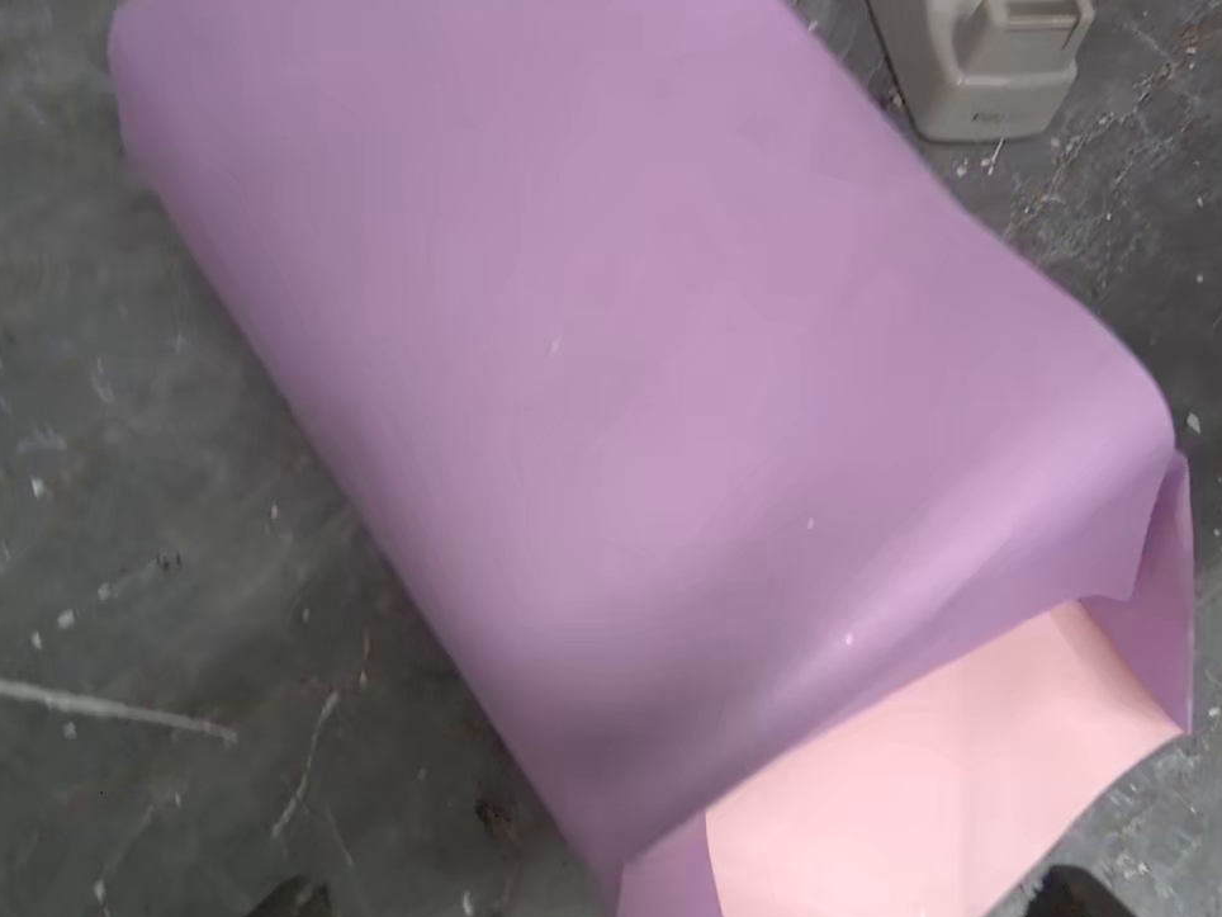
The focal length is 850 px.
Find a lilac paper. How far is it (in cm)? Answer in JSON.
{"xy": [724, 436], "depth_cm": 16.3}
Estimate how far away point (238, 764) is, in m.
0.205
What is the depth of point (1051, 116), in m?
0.297
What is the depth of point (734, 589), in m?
0.153
